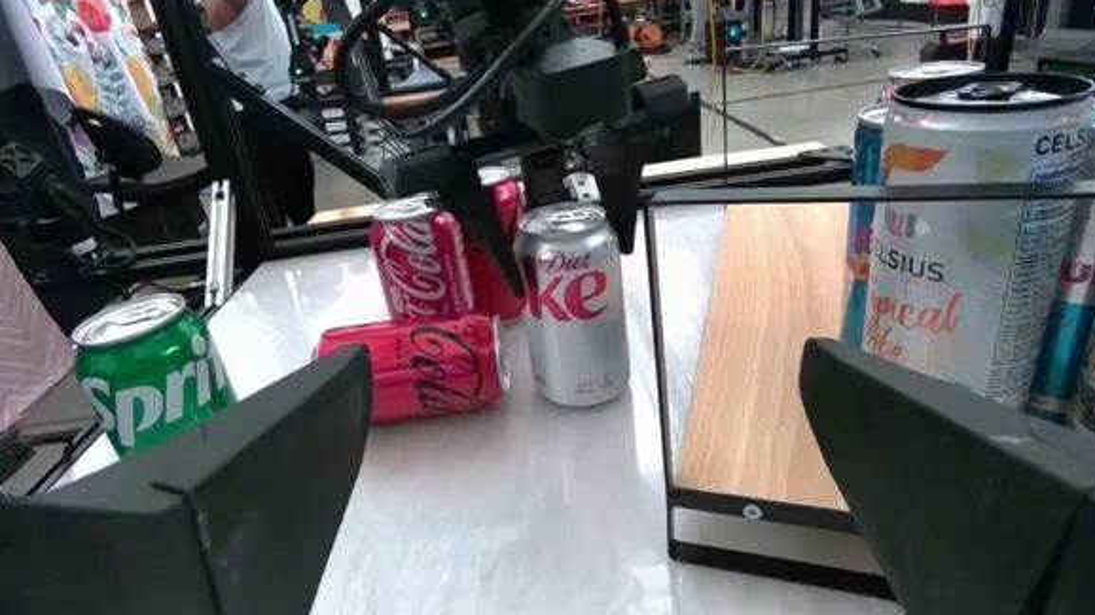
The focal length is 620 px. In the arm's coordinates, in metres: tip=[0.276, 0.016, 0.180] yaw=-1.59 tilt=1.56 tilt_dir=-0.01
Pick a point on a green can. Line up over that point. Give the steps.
Green can: at (148, 368)
Where the gripper would land: below the image
Error right in the image ≈ -0.215 m
Error up in the image ≈ 0.180 m
Image right, in the arm's axes = (cos(yaw), sin(yaw)) = (cos(-1.59), sin(-1.59)) = (-0.019, -1.000)
Image up, in the arm's axes = (-sin(yaw), cos(yaw)) = (1.000, -0.019)
Move = error right · image right + error up · image up = -0.215 · (-0.019, -1.000) + 0.180 · (1.000, -0.019) = (0.184, 0.212) m
New position = tip + move = (0.276, 0.016) + (0.184, 0.212) = (0.460, 0.228) m
Distance to move = √(0.184² + 0.212²) = 0.281 m
Already lined up (within 0.02 m)? 0.281 ≥ 0.02, so no
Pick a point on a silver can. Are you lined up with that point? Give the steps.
Silver can: at (565, 246)
Where the gripper would land: below the image
Error right in the image ≈ 0.003 m
Error up in the image ≈ 0.241 m
Image right, in the arm's axes = (cos(yaw), sin(yaw)) = (cos(-1.59), sin(-1.59)) = (-0.019, -1.000)
Image up, in the arm's axes = (-sin(yaw), cos(yaw)) = (1.000, -0.019)
Move = error right · image right + error up · image up = 0.003 · (-0.019, -1.000) + 0.241 · (1.000, -0.019) = (0.241, -0.008) m
New position = tip + move = (0.276, 0.016) + (0.241, -0.008) = (0.517, 0.008) m
Distance to move = √(0.241² + (-0.008)²) = 0.241 m
Lined up (within 0.02 m)? 0.241 ≥ 0.02, so no
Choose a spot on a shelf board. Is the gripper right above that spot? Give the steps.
Shelf board: at (751, 455)
Where the gripper would land: below the image
Error right in the image ≈ 0.075 m
Error up in the image ≈ 0.139 m
Image right, in the arm's axes = (cos(yaw), sin(yaw)) = (cos(-1.59), sin(-1.59)) = (-0.019, -1.000)
Image up, in the arm's axes = (-sin(yaw), cos(yaw)) = (1.000, -0.019)
Move = error right · image right + error up · image up = 0.075 · (-0.019, -1.000) + 0.139 · (1.000, -0.019) = (0.138, -0.078) m
New position = tip + move = (0.276, 0.016) + (0.138, -0.078) = (0.414, -0.062) m
Distance to move = √(0.138² + (-0.078)²) = 0.159 m
Lined up (within 0.02 m)? 0.159 ≥ 0.02, so no
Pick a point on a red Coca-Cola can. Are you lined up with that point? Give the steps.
Red Coca-Cola can: at (413, 229)
Where the gripper would land: below the image
Error right in the image ≈ -0.097 m
Error up in the image ≈ 0.309 m
Image right, in the arm's axes = (cos(yaw), sin(yaw)) = (cos(-1.59), sin(-1.59)) = (-0.019, -1.000)
Image up, in the arm's axes = (-sin(yaw), cos(yaw)) = (1.000, -0.019)
Move = error right · image right + error up · image up = -0.097 · (-0.019, -1.000) + 0.309 · (1.000, -0.019) = (0.311, 0.091) m
New position = tip + move = (0.276, 0.016) + (0.311, 0.091) = (0.587, 0.107) m
Distance to move = √(0.311² + 0.091²) = 0.324 m
Lined up (within 0.02 m)? 0.324 ≥ 0.02, so no
